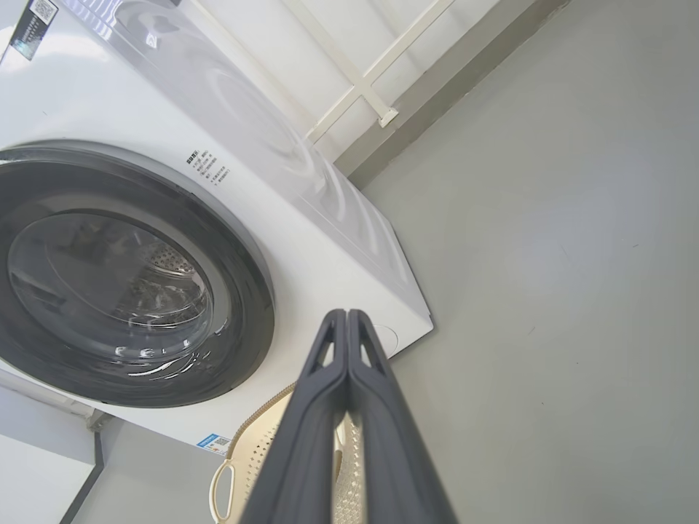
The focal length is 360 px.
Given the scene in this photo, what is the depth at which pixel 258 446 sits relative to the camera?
64.1 cm

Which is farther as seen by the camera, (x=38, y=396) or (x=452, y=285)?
(x=38, y=396)

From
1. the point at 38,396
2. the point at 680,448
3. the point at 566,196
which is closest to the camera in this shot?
the point at 680,448

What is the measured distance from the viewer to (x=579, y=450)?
37.0 centimetres

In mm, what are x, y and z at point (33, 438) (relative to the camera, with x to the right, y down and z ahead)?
(-1191, 668, 1252)

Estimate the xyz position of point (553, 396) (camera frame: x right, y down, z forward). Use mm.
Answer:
(237, 157, 421)

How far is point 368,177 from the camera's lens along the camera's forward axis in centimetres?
112.3

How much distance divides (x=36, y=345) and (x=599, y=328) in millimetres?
792

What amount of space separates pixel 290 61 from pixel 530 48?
640mm

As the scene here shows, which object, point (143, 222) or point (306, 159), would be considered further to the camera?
point (306, 159)

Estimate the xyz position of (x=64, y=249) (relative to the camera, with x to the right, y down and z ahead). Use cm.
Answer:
(-40.9, -1.7, 48.7)

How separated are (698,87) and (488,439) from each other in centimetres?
57.9

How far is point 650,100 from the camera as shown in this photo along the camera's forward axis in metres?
0.556

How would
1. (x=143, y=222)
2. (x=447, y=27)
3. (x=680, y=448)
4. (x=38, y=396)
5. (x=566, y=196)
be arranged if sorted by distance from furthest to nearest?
(x=38, y=396), (x=447, y=27), (x=566, y=196), (x=143, y=222), (x=680, y=448)

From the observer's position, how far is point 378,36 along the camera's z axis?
101.3 cm

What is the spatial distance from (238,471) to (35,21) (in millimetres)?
675

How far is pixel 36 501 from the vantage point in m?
1.225

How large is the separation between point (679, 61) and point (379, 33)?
0.713 m

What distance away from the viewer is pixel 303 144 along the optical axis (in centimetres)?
65.0

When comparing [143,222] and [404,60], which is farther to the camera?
[404,60]

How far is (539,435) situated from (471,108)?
2.738ft

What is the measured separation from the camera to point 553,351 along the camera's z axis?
1.481 feet

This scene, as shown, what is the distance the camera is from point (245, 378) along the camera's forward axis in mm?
571
